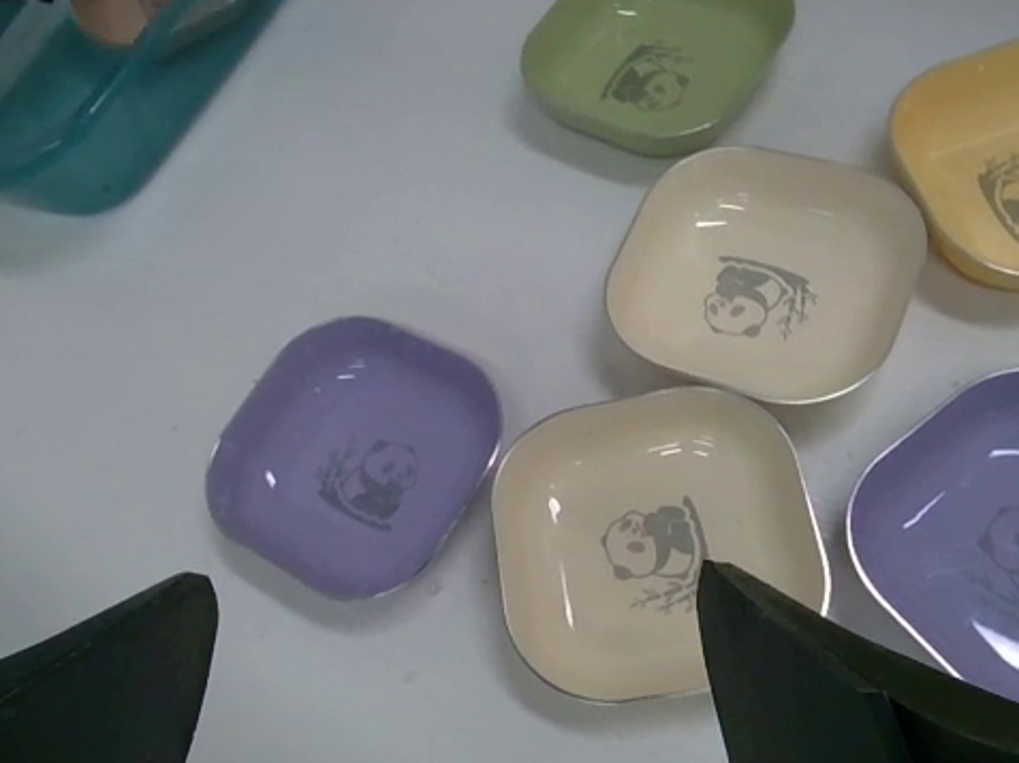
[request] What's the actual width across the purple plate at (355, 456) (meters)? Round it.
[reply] 0.13 meters
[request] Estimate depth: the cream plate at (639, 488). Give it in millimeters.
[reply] 426 millimeters
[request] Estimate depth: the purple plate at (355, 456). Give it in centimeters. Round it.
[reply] 47 centimeters
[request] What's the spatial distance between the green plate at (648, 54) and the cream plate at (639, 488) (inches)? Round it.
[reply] 12 inches
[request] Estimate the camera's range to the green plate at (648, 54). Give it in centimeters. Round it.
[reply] 53 centimeters
